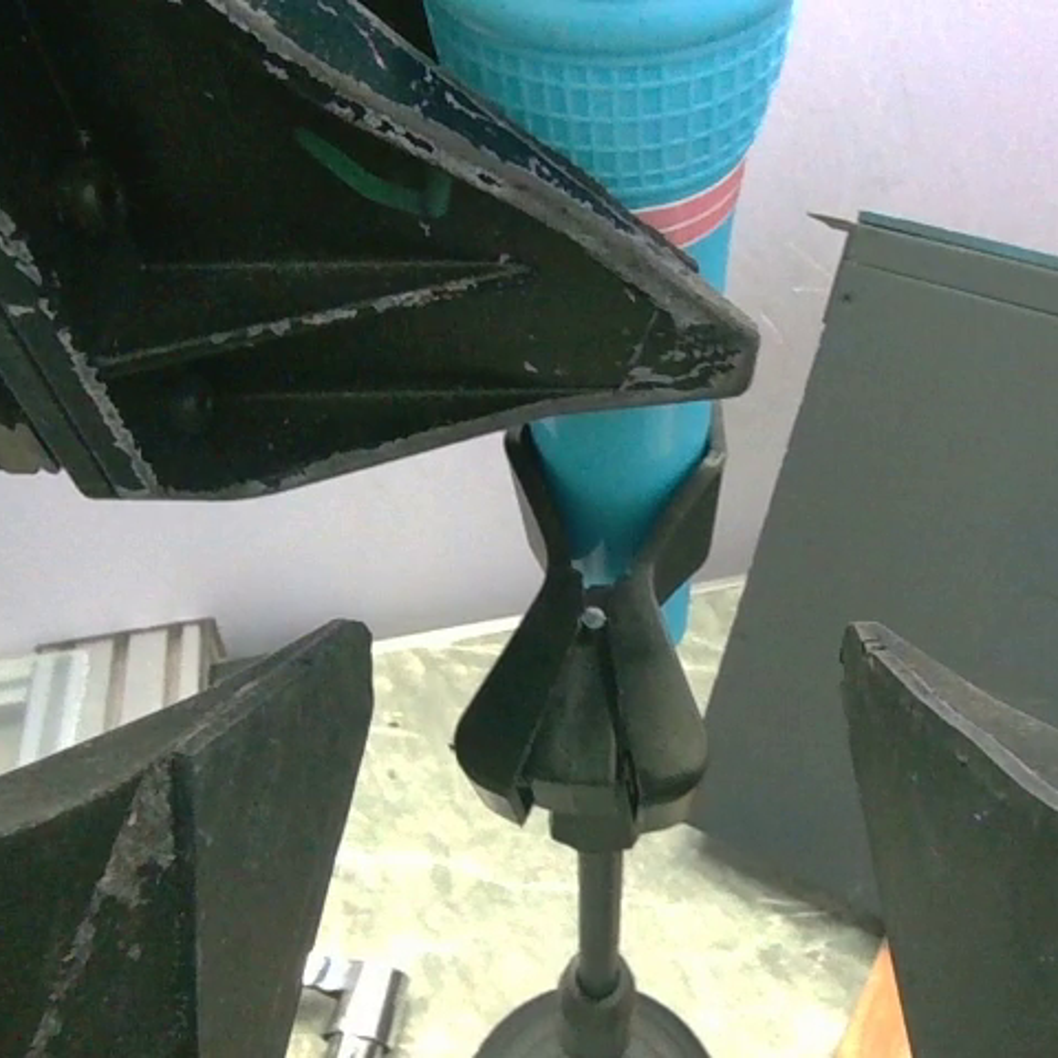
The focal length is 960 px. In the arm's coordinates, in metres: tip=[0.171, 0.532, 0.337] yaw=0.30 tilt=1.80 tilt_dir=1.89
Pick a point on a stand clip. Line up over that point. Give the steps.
Stand clip: at (589, 708)
Where the gripper would land: (602, 644)
Offset right in the picture ~ -0.002 m
Offset up in the picture ~ -0.002 m
Picture right, in the arm's axes = (cos(yaw), sin(yaw)) = (cos(0.30), sin(0.30)) = (0.955, 0.296)
Picture up, in the arm's axes = (-sin(yaw), cos(yaw)) = (-0.296, 0.955)
Move = offset right * picture right + offset up * picture up = -0.002 * (0.955, 0.296) + (-0.002) * (-0.296, 0.955) = (-0.001, -0.003) m
Goal = tip + move = (0.171, 0.532) + (-0.001, -0.003) = (0.170, 0.529) m
Length of the move = sqrt((-0.001)**2 + (-0.003)**2) = 0.003 m
Lined up before the move (within 0.02 m)? 0.003 < 0.02, so yes
